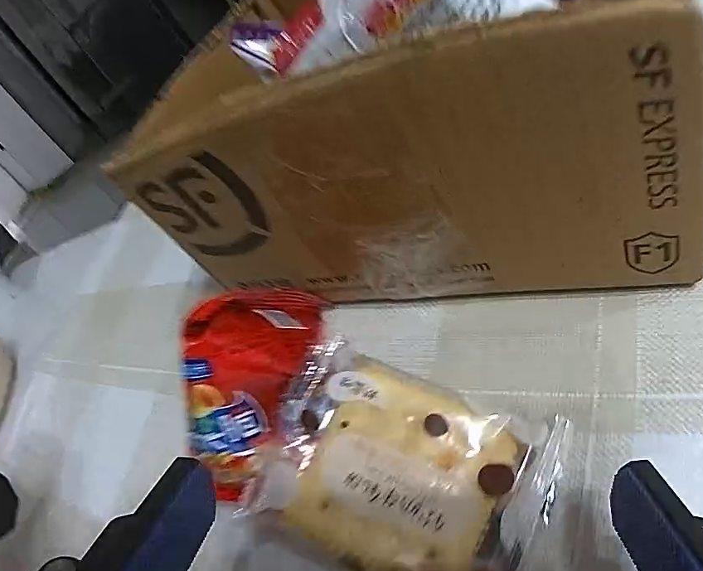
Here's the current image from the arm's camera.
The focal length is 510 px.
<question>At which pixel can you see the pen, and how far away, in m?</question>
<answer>The camera can't see the pen from here.</answer>
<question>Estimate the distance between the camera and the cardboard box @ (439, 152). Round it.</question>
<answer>About 0.13 metres from the camera.</answer>
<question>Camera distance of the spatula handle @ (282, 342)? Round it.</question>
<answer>I can't see the spatula handle here.</answer>
